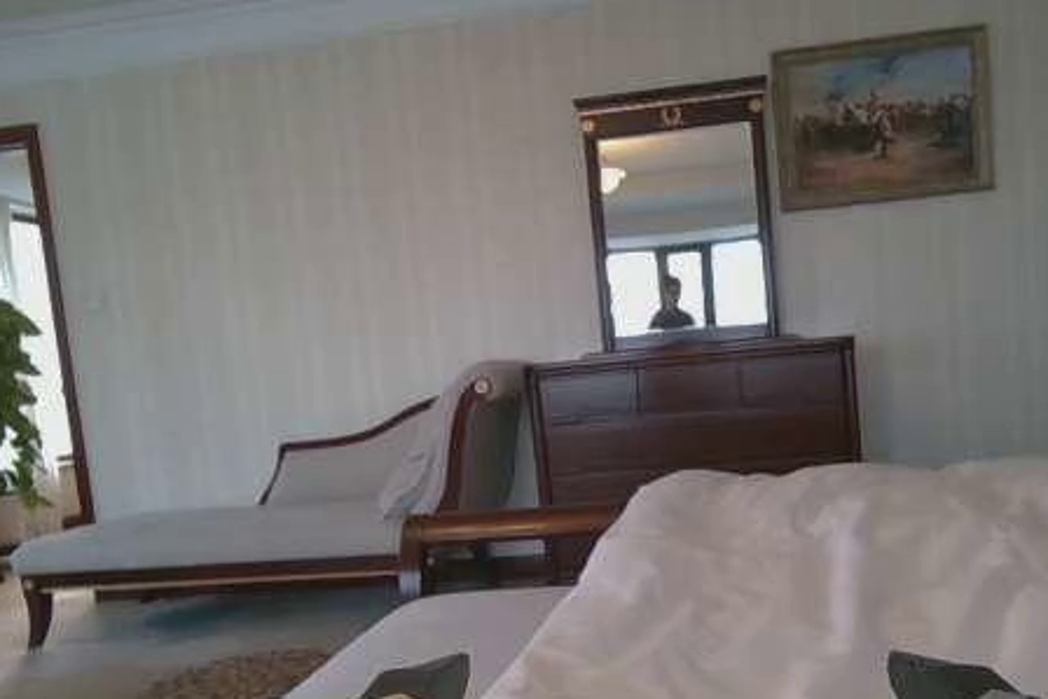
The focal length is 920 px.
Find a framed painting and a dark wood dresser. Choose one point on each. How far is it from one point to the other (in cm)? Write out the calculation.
Framed painting: pixel (885, 120), depth: about 353.0 cm
Dark wood dresser: pixel (623, 419), depth: about 330.2 cm
Gap in the image plane: about 153.6 cm
Depth gap = 353.0 - 330.2 = 22.8 cm
Straight-line distance = sqrt(gap in the image plane^2 + depth gap^2) = sqrt(153.6^2 + 22.8^2) = 155.3 cm
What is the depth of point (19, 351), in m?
4.914
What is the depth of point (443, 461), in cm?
311.5
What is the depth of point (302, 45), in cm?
374.3
